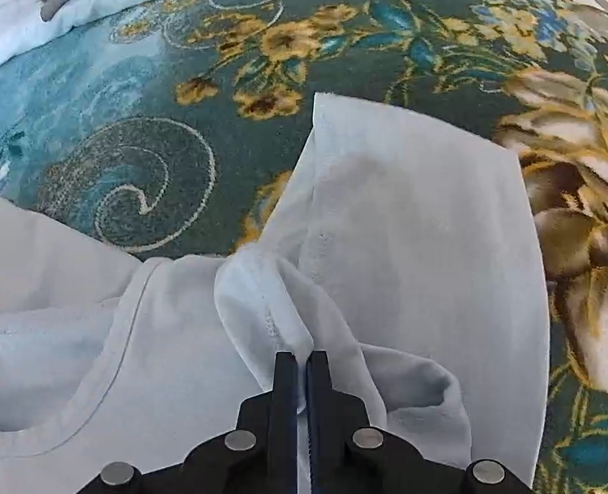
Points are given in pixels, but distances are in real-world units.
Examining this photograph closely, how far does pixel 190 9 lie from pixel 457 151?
0.253 m

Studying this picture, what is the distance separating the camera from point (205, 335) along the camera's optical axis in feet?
0.480

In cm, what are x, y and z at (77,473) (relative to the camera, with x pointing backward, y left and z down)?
(-13.5, 10.3, 10.3)

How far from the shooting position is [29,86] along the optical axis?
0.298 meters

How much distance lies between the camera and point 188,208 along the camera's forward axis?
20.1cm

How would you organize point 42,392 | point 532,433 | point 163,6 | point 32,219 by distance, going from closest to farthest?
point 532,433 → point 42,392 → point 32,219 → point 163,6

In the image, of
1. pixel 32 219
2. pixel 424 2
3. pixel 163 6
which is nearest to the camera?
pixel 32 219

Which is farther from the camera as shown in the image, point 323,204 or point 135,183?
point 135,183

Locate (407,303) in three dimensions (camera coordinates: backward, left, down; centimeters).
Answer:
(-15.2, -4.2, 2.2)

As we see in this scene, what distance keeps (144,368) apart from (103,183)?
0.133 meters

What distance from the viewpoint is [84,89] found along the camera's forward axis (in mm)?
266

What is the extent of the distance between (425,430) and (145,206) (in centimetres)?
18.1

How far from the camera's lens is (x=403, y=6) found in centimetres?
23.1

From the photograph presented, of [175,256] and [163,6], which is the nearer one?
[175,256]

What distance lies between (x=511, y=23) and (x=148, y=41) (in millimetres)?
277

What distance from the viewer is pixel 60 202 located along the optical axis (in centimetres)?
22.5

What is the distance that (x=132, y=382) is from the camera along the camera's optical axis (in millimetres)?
145

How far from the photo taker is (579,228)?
15.8 cm

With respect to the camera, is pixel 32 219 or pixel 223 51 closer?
pixel 32 219

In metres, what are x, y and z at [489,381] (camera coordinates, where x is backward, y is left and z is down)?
(-0.135, -0.073, 0.052)

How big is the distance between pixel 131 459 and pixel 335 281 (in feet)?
0.381

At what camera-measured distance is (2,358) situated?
0.153 meters

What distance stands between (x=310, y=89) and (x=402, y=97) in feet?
0.174
